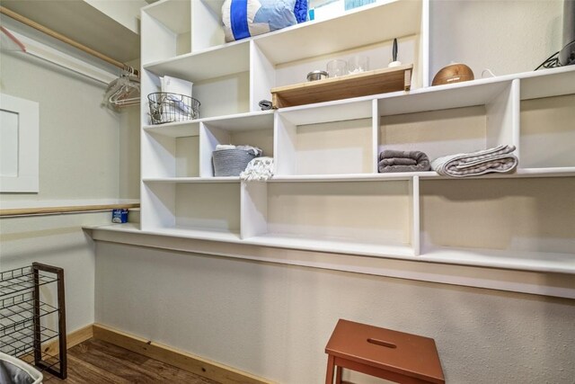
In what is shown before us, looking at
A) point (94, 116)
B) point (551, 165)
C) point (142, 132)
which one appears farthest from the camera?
point (94, 116)

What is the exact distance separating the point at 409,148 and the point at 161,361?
1.91 m

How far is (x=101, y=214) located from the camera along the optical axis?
1855 millimetres

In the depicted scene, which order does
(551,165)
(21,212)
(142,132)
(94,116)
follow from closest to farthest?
(551,165), (21,212), (142,132), (94,116)

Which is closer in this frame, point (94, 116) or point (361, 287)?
point (361, 287)

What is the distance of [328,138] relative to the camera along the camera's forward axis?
1.36 meters

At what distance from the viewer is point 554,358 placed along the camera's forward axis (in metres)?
0.89

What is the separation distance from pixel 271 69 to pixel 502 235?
4.57ft

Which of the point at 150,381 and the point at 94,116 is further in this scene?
the point at 94,116

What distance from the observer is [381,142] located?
1250mm

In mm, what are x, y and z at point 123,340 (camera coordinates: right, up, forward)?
(-1114, -1008, 1689)

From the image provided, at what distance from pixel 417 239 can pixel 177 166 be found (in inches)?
61.8

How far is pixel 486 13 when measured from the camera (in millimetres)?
1089

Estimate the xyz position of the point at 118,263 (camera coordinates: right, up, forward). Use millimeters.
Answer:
(-1182, -495, 1734)

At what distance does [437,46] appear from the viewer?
1.16m

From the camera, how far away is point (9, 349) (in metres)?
1.42

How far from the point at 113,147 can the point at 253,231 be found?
57.0 inches

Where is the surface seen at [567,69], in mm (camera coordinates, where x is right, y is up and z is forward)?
(891, 389, 792)

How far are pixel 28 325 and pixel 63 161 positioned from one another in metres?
1.02

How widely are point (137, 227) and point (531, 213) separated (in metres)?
2.16

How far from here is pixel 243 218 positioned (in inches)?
49.9

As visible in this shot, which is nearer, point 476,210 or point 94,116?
point 476,210

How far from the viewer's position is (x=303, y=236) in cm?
138
